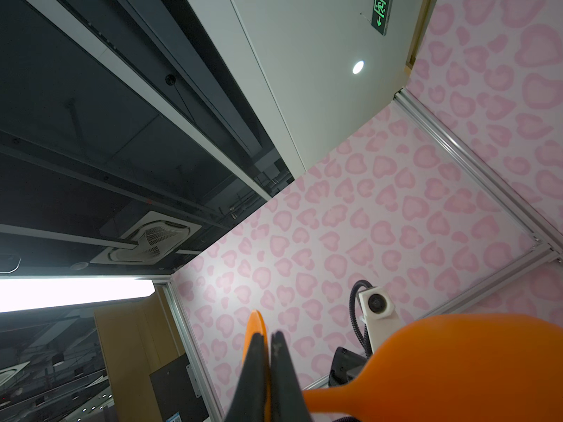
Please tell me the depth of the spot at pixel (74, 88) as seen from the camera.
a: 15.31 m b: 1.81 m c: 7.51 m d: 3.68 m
b
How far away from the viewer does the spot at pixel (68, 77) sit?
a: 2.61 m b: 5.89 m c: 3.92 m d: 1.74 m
d
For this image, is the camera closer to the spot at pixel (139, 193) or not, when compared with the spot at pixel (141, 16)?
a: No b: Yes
a
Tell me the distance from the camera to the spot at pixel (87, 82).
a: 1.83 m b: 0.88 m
a
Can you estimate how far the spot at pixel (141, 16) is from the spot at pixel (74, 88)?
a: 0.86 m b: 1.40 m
a
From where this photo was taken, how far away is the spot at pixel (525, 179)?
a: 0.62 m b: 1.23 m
a
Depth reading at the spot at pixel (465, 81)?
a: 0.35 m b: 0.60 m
b
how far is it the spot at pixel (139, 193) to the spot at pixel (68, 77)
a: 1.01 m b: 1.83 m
a
